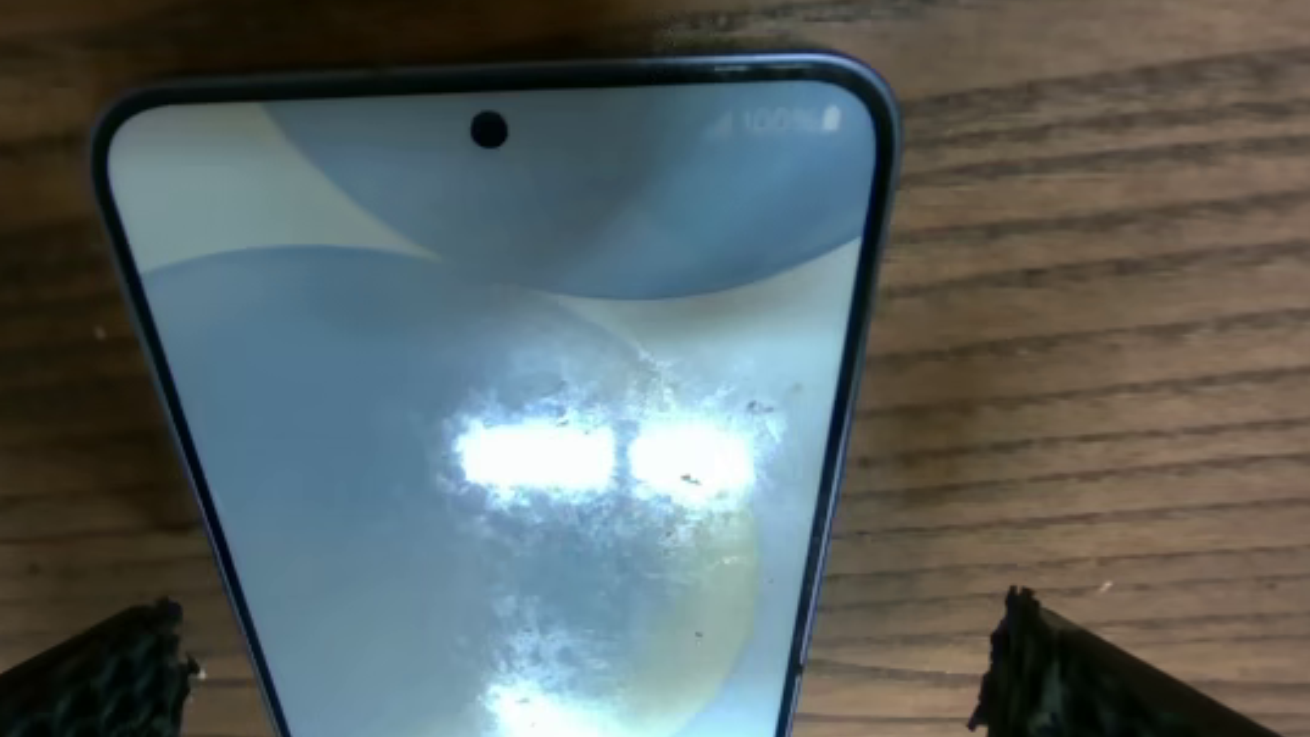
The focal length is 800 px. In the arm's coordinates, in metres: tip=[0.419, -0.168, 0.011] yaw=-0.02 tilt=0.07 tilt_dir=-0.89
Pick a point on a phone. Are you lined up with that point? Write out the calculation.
Phone: at (501, 274)
Spot straight below the gripper: (550, 592)
Error right in the image ≈ -0.005 m
Error up in the image ≈ 0.045 m
Image right, in the arm's axes = (cos(yaw), sin(yaw)) = (cos(-0.02), sin(-0.02)) = (1.000, -0.020)
Image up, in the arm's axes = (-sin(yaw), cos(yaw)) = (0.020, 1.000)
Move = error right × image right + error up × image up = -0.005 × (1.000, -0.020) + 0.045 × (0.020, 1.000) = (-0.004, 0.045) m
Target = tip + move = (0.419, -0.168) + (-0.004, 0.045) = (0.415, -0.123) m
Length of the move = √((-0.004)² + 0.045²) = 0.045 m
Lined up (within 0.02 m)? 0.045 ≥ 0.02, so no
